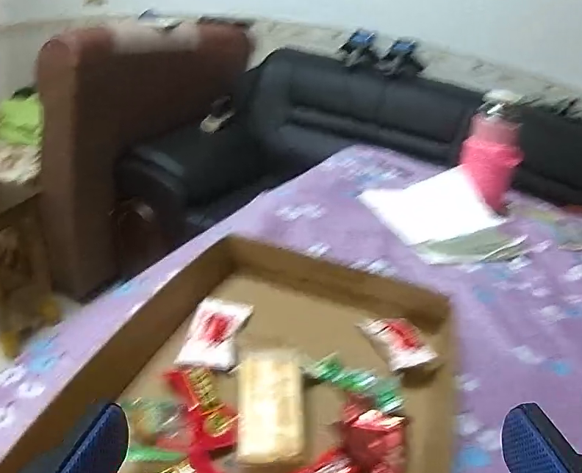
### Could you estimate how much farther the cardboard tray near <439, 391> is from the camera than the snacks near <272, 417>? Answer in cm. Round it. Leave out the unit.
5

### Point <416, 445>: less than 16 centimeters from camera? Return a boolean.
False

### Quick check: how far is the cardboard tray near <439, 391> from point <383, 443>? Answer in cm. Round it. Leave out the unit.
8

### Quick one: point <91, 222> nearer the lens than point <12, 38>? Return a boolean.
True

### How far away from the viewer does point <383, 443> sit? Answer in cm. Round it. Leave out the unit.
23

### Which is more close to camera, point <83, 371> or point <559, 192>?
point <83, 371>

